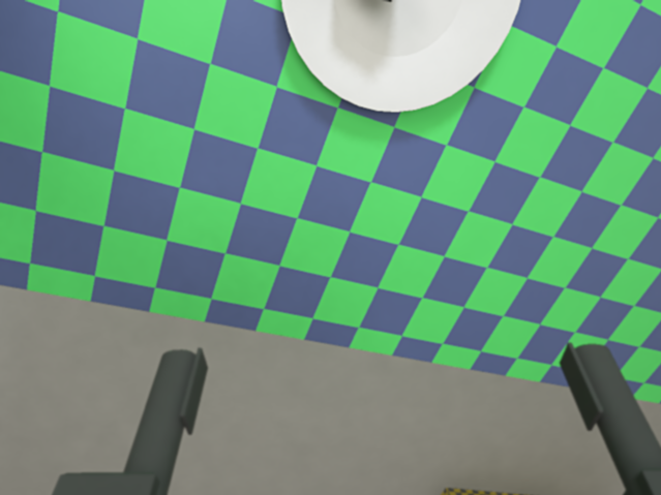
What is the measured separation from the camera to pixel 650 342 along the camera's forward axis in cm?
57.2

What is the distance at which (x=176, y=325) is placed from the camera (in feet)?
4.527

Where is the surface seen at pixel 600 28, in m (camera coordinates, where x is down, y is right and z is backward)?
(-0.169, 0.208, -0.378)

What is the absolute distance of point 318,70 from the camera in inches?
13.49

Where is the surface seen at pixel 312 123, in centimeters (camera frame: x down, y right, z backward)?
(-9.6, -1.4, -37.8)

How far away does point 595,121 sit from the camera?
417mm

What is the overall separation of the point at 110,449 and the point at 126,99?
5.066 feet

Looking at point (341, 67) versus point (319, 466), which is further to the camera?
point (319, 466)

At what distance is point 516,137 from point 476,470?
189.2cm

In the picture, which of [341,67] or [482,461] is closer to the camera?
[341,67]

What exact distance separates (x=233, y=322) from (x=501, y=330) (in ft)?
0.918

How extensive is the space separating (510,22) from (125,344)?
4.351 feet

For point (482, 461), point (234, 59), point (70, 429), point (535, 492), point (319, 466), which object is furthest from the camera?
point (535, 492)

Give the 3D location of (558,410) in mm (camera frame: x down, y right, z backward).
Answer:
(621, 864, -1864)

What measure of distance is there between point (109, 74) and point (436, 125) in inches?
9.63

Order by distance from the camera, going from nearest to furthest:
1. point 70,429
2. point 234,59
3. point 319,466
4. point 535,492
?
point 234,59 < point 70,429 < point 319,466 < point 535,492

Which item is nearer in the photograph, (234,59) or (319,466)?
(234,59)

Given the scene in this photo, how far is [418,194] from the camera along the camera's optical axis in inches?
16.69

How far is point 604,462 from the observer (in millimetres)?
2095

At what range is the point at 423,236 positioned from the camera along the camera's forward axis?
0.446 m

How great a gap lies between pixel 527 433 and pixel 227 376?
119.5cm

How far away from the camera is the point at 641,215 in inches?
18.75

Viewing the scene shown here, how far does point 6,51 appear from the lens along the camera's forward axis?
32.1 centimetres
